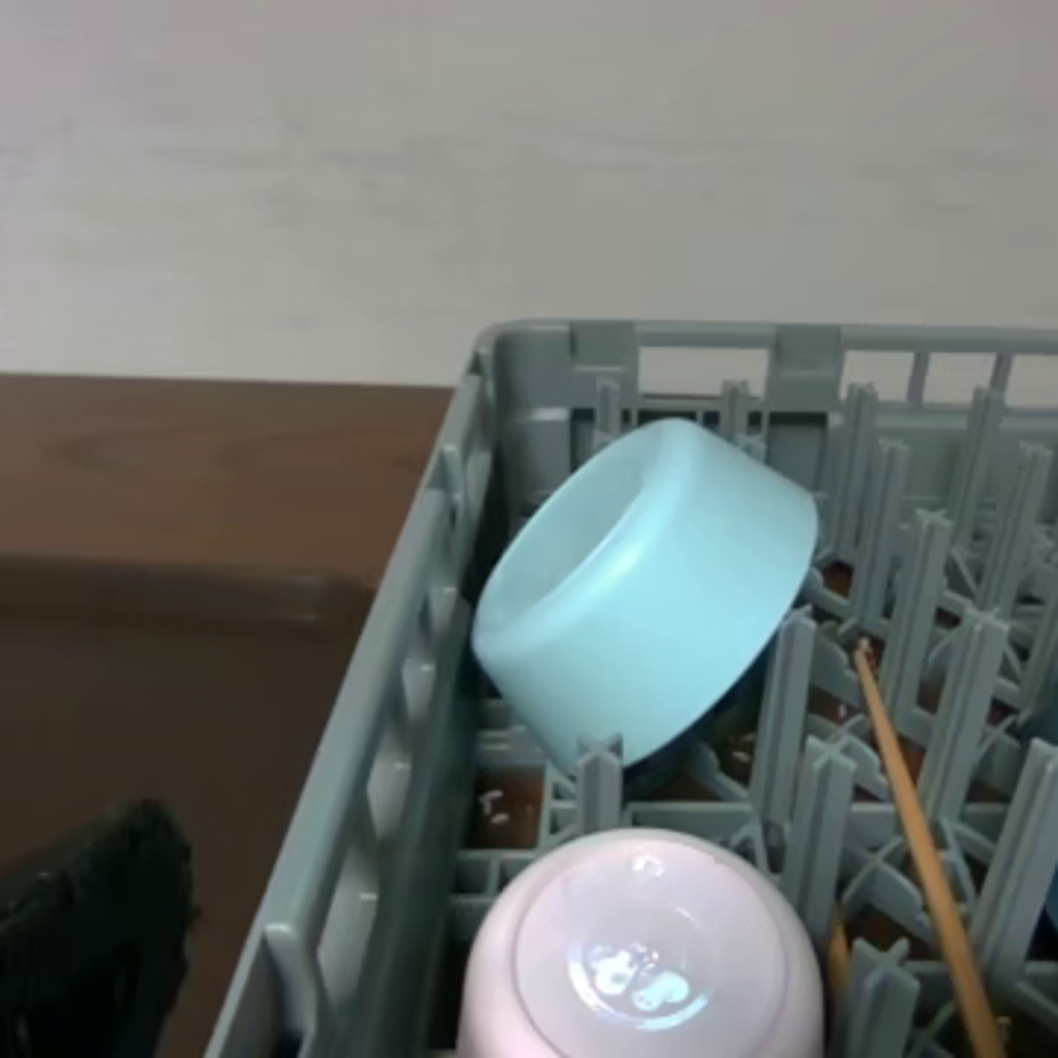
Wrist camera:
Along the camera's viewing axis, the wooden chopstick @ (x=953, y=941) is 25.0 cm out.
Along the camera's viewing axis, the white cup @ (x=639, y=959) is 15.0 cm out.
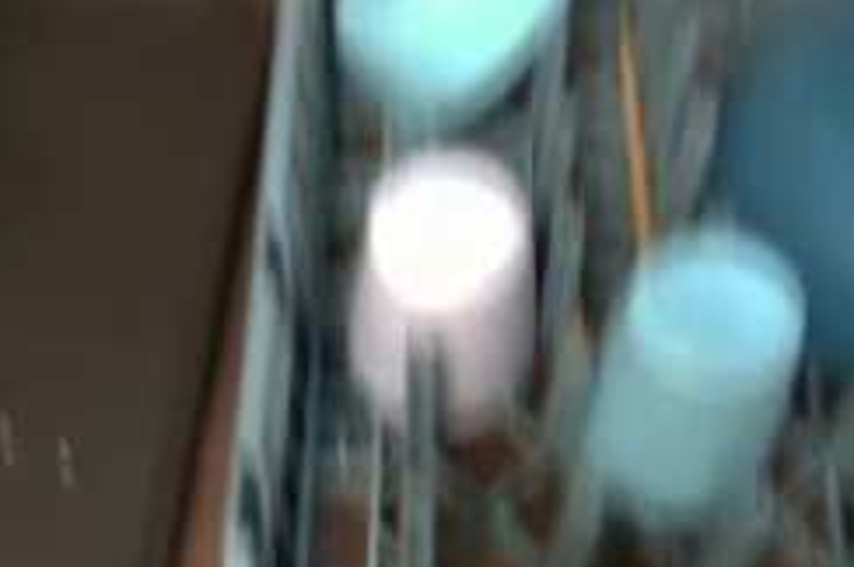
Along the camera's viewing axis, the white cup @ (x=442, y=285) is 38.6 cm out.
